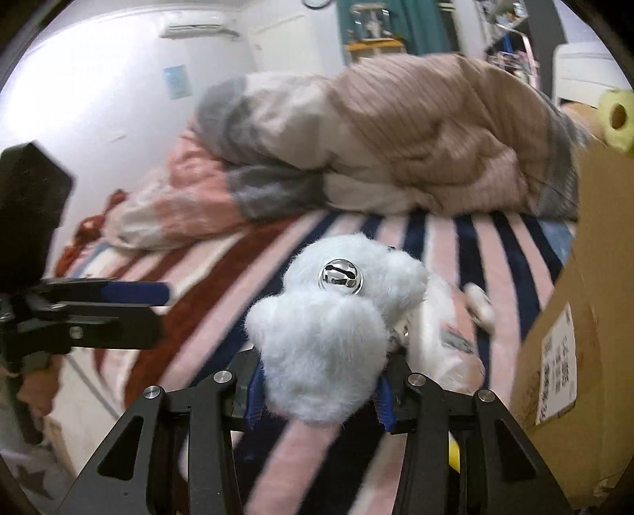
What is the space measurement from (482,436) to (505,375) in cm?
14.2

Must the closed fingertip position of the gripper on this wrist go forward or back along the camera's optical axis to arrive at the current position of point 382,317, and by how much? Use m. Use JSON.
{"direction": "back", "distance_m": 0.044}

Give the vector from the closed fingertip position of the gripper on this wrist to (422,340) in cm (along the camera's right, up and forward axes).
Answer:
(7.1, -1.0, 2.0)

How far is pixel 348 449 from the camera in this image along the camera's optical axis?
0.443ft

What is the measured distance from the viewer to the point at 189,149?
486 millimetres

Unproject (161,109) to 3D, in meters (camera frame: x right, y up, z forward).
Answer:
(-1.550, 1.610, 1.673)

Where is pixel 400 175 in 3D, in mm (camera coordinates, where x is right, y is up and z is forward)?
(130, 147, 341)

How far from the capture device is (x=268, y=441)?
14.6cm

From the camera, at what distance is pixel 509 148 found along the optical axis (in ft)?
0.832

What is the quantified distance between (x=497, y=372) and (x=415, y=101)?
32.1 cm

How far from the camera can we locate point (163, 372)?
199 mm

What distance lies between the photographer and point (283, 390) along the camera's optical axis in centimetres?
8.0

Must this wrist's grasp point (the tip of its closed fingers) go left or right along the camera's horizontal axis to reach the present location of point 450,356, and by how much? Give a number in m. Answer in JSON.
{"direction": "right", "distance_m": 0.085}

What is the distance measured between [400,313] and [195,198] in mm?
384

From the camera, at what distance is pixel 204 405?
63 millimetres

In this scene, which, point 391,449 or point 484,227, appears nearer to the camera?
point 391,449

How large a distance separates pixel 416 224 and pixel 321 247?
0.278 m

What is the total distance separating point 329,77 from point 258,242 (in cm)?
29.6

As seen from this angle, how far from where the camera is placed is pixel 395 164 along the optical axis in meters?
0.330

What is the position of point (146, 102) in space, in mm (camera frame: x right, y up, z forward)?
(-1650, 1634, 1499)

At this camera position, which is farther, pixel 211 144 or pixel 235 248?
pixel 211 144

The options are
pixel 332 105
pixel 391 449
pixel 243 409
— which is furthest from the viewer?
pixel 332 105

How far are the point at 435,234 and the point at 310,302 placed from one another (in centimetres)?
27.8

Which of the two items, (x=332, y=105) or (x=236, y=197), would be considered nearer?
(x=332, y=105)

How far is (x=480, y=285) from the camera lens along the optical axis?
214 millimetres

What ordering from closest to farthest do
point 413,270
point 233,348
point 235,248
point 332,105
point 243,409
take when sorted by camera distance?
1. point 243,409
2. point 413,270
3. point 233,348
4. point 332,105
5. point 235,248

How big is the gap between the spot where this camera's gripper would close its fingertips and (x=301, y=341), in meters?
0.052
